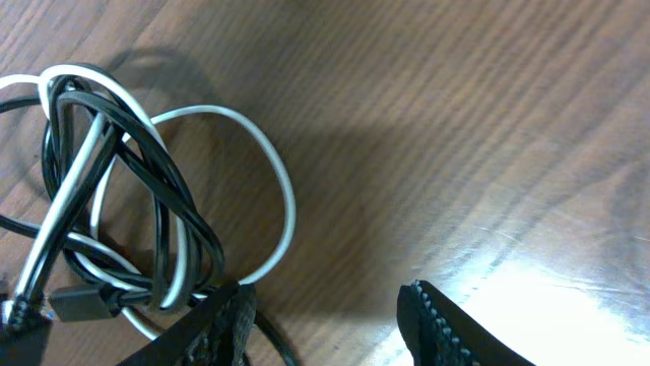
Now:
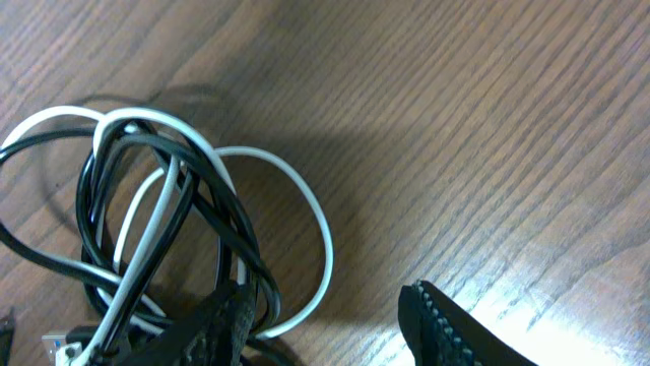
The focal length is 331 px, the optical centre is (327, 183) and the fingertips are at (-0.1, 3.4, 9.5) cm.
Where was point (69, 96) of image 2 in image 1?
[40, 68]
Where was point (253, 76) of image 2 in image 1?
[212, 36]
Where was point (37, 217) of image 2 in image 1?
[19, 187]
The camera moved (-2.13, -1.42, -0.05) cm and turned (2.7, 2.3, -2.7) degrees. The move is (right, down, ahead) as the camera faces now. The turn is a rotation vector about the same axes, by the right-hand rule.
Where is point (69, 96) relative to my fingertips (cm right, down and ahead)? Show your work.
In image 1: (40, 68)
Lens distortion: small
Without the rotation = (40, 68) rotated by (-2.7, -2.3, 2.7) degrees = (26, 68)
Parallax in x = 26 - 69 = -43 px
Pixels from centre = 26 - 327 = -301 px
Depth = (focal length * move right - pixels from centre * move ahead) / parallax = (331 * (-2.13) - (-301) * (-0.05)) / (-43) = (-705.03 - 15.05) / (-43) = -720.08 / (-43) = 16.7 cm
Right of the camera ≈ -13.2 cm
Down from the camera ≈ -4.5 cm
Offset = (right, down, depth) - fingertips = (-13.2, -4.5, 16.7) - (-0.1, 3.4, 9.5) = (-13.1, -7.9, 7.2) cm
Would closing now pinch that exact spot? no
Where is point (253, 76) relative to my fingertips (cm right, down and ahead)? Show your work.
In image 1: (212, 36)
Lens distortion: small
Without the rotation = (212, 36) rotated by (-2.7, -2.3, 2.7) degrees = (206, 47)
Parallax in x = 206 - 253 = -47 px
Pixels from centre = 206 - 327 = -121 px
Depth = (focal length * move right - pixels from centre * move ahead) / parallax = (331 * (-2.13) - (-121) * (-0.05)) / (-47) = (-705.03 - 6.05) / (-47) = -711.08 / (-47) = 15.1 cm
Right of the camera = (x - centre x) * depth / focal length = (253 - 327) * 15.1 / 331 = -3.4 cm
Down from the camera = (y - centre y) * depth / focal length = (76 - 183) * 15.1 / 331 = -4.9 cm
Offset = (right, down, depth) - fingertips = (-3.4, -4.9, 15.1) - (-0.1, 3.4, 9.5) = (-3.3, -8.3, 5.6) cm
Would closing now pinch that exact spot? no
